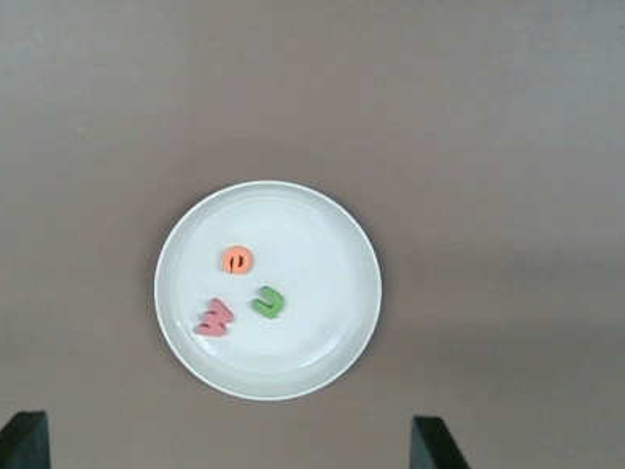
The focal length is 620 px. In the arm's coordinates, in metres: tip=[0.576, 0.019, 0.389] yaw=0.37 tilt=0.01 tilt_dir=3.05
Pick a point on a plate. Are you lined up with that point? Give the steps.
Plate: at (266, 255)
Where the gripper would land: (262, 224)
Gap right in the image ≈ 0.003 m
Gap up in the image ≈ -0.028 m
Image right, in the arm's axes = (cos(yaw), sin(yaw)) = (cos(0.37), sin(0.37)) = (0.932, 0.362)
Image up, in the arm's axes = (-sin(yaw), cos(yaw)) = (-0.362, 0.932)
Move = gap right * image right + gap up * image up = 0.003 * (0.932, 0.362) + (-0.028) * (-0.362, 0.932) = (0.013, -0.025) m
Target = tip + move = (0.576, 0.019) + (0.013, -0.025) = (0.589, -0.006) m
Length of the move = sqrt(0.013^2 + (-0.025)^2) = 0.028 m
Lined up (within 0.02 m)? 0.028 >= 0.02, so no
